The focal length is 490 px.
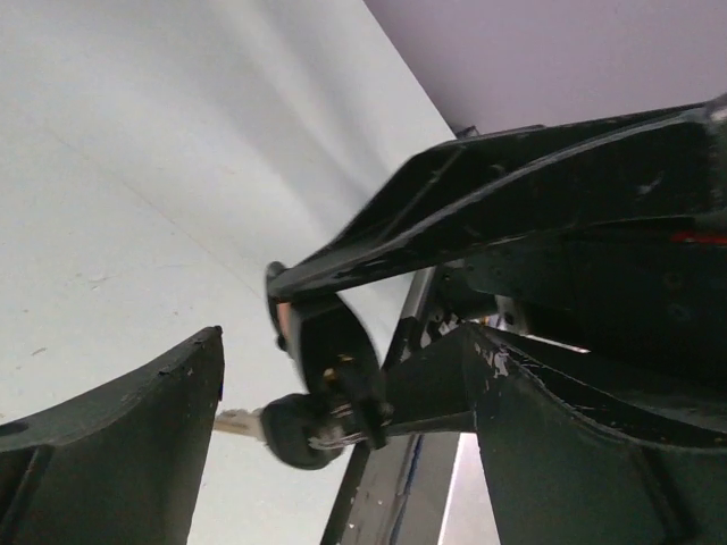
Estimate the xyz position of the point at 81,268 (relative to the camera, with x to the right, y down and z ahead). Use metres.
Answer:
(-0.170, -0.002, 0.286)

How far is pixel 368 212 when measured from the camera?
17.3 centimetres

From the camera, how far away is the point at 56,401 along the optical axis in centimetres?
26.0

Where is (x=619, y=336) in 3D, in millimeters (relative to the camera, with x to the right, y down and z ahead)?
(77, 19, 148)

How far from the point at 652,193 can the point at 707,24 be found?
626 millimetres

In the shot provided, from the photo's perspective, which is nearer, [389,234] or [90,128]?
[389,234]

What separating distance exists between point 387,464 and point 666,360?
33.9 cm

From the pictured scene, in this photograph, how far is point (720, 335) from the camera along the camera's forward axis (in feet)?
0.41

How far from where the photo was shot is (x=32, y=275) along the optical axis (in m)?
0.27

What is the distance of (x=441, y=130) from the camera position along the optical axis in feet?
2.25

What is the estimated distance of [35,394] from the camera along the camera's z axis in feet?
0.83

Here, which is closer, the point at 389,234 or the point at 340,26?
the point at 389,234

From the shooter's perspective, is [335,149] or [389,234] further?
[335,149]

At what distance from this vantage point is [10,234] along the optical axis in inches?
10.31

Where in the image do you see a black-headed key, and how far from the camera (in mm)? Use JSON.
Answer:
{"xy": [303, 429], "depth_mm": 138}

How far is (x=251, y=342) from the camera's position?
14.37 inches

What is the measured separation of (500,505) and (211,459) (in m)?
0.26

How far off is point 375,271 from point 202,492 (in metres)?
0.24
